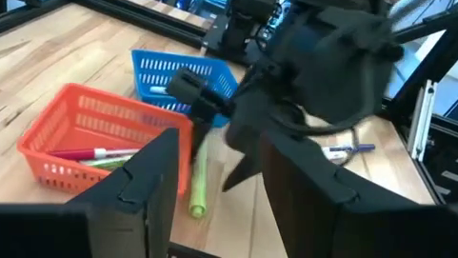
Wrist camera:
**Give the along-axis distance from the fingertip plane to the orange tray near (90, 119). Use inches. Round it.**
9 inches

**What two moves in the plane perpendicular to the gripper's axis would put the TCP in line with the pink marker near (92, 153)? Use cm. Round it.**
12 centimetres to the left, 12 centimetres down

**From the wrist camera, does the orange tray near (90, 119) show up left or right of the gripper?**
Left

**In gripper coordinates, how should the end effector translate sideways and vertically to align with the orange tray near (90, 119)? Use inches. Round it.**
5 inches to the left, 4 inches down

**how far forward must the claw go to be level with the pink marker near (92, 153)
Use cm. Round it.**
18 centimetres

